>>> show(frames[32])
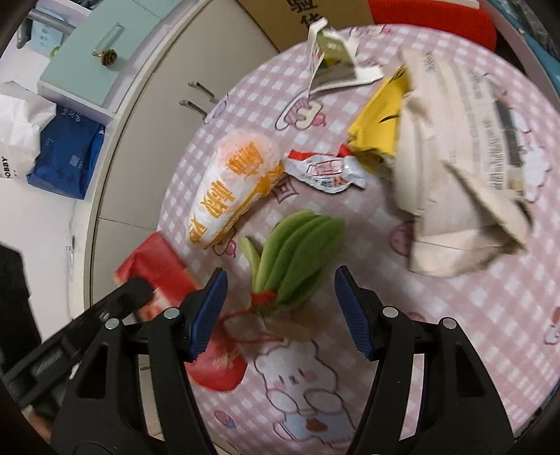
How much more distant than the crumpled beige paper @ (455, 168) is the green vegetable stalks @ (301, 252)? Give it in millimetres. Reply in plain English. By about 42 mm.
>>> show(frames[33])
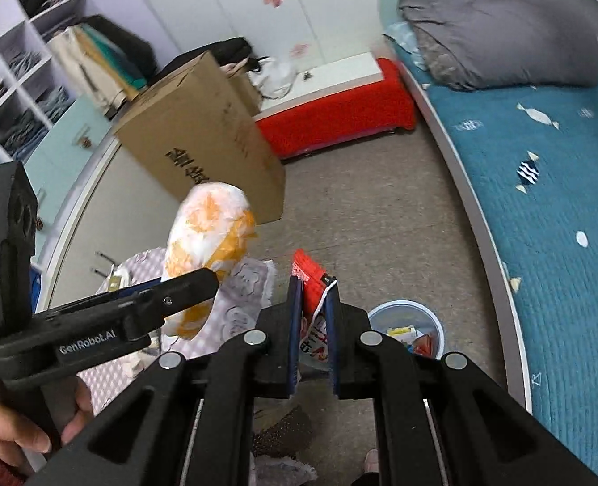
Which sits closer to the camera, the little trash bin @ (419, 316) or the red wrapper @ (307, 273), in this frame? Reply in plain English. Should be the red wrapper.
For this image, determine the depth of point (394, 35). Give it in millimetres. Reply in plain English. Somewhere near 1022 mm.
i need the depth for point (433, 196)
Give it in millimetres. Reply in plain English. Maybe 1089 mm.
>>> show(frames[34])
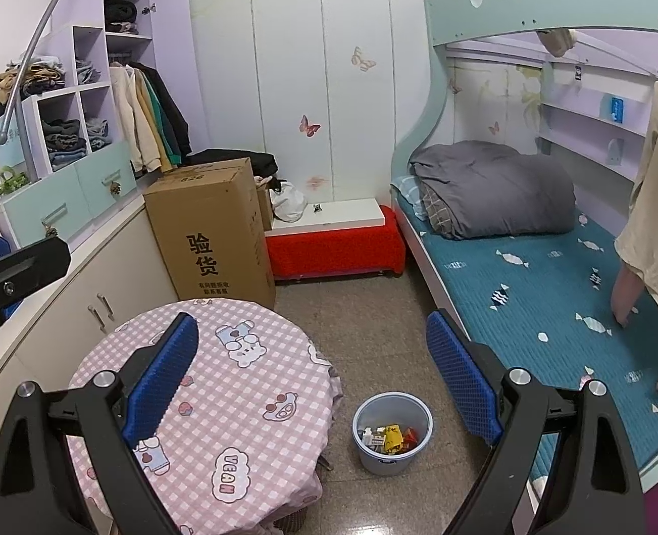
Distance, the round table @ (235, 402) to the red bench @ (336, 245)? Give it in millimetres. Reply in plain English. Around 1283 mm, point to point.
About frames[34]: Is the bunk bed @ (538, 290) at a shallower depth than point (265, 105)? Yes.
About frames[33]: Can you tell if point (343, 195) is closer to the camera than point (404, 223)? No.
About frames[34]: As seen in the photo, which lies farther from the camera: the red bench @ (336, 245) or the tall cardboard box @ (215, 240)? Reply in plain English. The red bench is more distant.
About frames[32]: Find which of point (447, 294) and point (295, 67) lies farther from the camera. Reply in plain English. My answer is point (295, 67).
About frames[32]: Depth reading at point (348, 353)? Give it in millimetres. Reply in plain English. I'd estimate 129 mm.
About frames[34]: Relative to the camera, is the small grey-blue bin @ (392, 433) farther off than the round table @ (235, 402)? Yes.
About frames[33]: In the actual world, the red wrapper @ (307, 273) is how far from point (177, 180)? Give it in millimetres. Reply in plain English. About 1208 mm apart.
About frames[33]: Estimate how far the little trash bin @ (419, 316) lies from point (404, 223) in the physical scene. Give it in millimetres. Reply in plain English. Looks like 481 mm.
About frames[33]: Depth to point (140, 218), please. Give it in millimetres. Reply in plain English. It's about 1061 mm away.
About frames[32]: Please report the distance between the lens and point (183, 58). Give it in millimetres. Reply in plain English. Point (183, 58) sits about 440 mm away.
